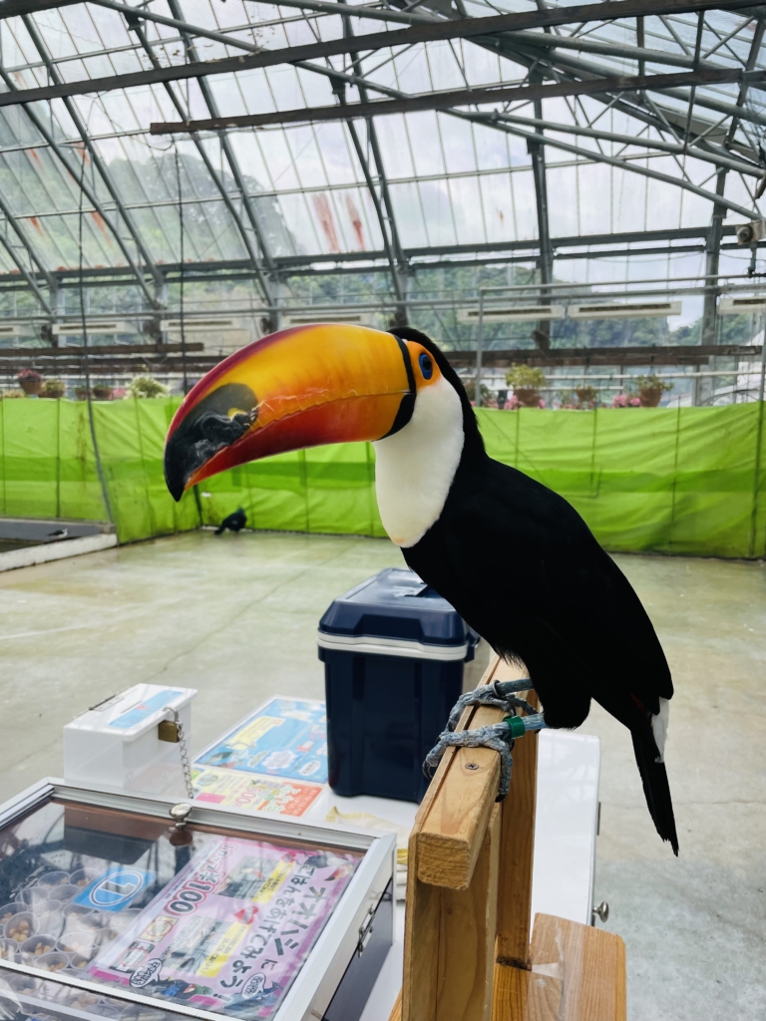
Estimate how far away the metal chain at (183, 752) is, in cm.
175.1
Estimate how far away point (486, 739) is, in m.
1.012
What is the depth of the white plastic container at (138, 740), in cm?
160.6
